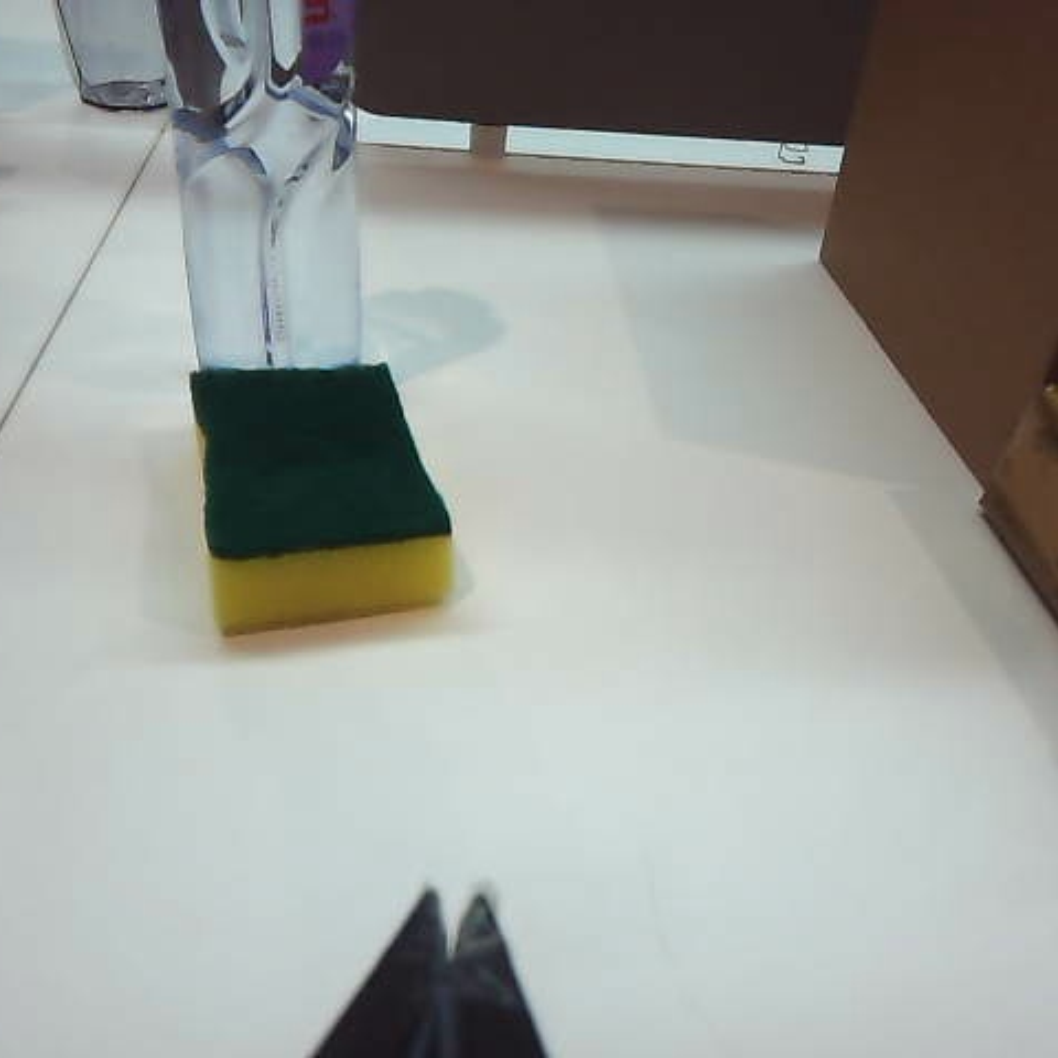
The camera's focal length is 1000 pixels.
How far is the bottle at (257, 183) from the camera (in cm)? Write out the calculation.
Actual span ~ 5.7 cm
Edges: (182, 185), (354, 181)
Apparent span = sqrt((354 - 182)**2 + (185 - 181)**2) = 172 px
Distance = focal length * actual span / apparent span = 1000 * 5.7 / 172 = 33.1 cm
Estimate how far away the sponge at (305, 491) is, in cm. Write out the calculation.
Actual span ~ 6.6 cm
Edges: (206, 503), (425, 478)
Apparent span = sqrt((425 - 206)**2 + (503 - 478)**2) = 220 px
Distance = focal length * actual span / apparent span = 1000 * 6.6 / 220 = 30.0 cm
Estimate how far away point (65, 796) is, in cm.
24.6
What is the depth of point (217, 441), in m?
0.321
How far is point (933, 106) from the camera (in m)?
0.438
